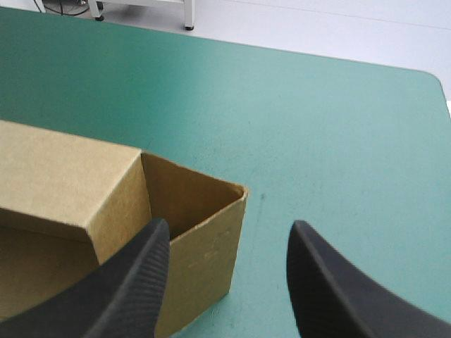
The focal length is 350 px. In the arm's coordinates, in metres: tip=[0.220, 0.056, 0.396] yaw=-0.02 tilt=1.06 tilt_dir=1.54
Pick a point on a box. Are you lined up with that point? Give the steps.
Box: at (71, 175)
Where the gripper would land, going straight down: below the image
Gap right in the image ≈ -0.117 m
Gap up in the image ≈ 0.106 m
Image right, in the arm's axes = (cos(yaw), sin(yaw)) = (cos(-0.02), sin(-0.02)) = (1.000, -0.020)
Image up, in the arm's axes = (-sin(yaw), cos(yaw)) = (0.020, 1.000)
Move = gap right · image right + gap up · image up = -0.117 · (1.000, -0.020) + 0.106 · (0.020, 1.000) = (-0.115, 0.108) m
Goal = tip + move = (0.220, 0.056) + (-0.115, 0.108) = (0.105, 0.164) m
Distance to move = √((-0.115)² + 0.108²) = 0.158 m
Lined up (within 0.02 m)? 0.158 ≥ 0.02, so no
